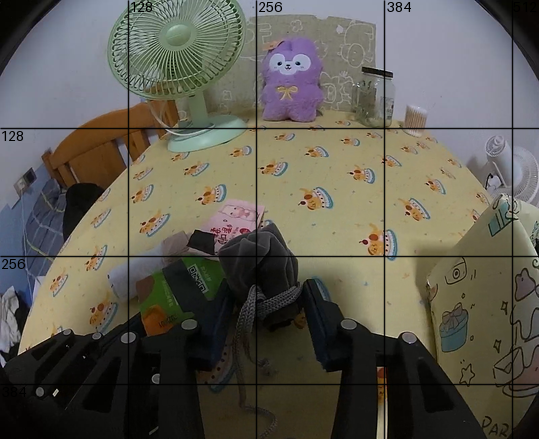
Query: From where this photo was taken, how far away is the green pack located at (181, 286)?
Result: 12.7 cm
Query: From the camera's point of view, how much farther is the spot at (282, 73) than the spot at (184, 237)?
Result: 17.8 cm
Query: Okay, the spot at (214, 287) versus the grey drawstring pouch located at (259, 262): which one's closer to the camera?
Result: The grey drawstring pouch located at (259, 262)
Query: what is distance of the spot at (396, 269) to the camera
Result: 14.7 cm
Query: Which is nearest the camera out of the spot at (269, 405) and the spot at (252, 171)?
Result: The spot at (269, 405)
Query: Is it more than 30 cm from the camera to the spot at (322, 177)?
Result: No
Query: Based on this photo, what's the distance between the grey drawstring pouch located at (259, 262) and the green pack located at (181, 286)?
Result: 6.2 cm
